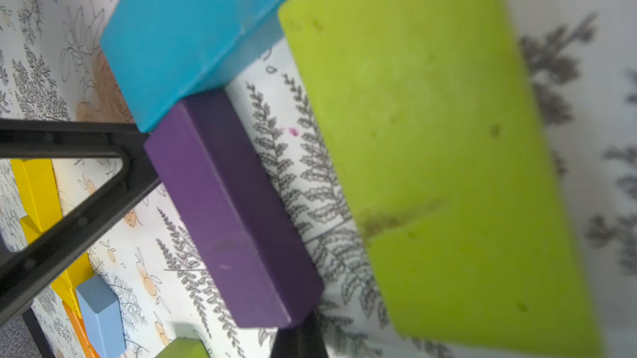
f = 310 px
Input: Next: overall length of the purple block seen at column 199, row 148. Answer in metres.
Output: My estimate is 0.061m.
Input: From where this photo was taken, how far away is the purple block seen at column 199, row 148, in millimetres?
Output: 77mm, roughly.
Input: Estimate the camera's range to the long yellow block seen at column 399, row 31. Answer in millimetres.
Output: Roughly 42mm.
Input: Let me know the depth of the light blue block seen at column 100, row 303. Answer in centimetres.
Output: I'd say 20.5cm.
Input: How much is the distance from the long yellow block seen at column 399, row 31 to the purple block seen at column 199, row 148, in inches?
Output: Just about 2.1in.
